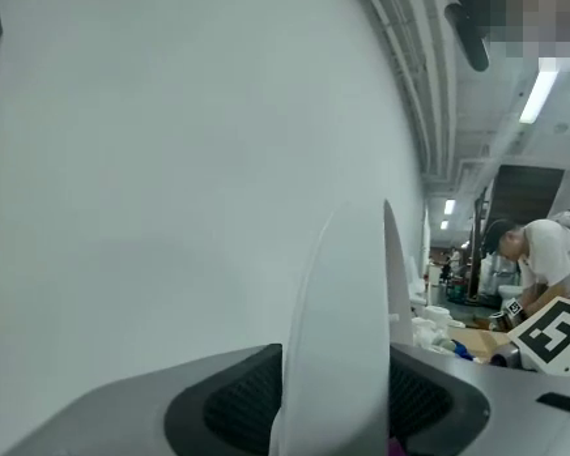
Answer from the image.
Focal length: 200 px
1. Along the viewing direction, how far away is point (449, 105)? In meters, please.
1.353
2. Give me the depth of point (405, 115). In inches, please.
65.3
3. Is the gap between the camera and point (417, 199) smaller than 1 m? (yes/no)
No.
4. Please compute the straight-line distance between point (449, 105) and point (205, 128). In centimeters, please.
222.0
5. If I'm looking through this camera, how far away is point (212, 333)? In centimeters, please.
29.9
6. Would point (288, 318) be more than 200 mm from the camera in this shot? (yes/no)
Yes.
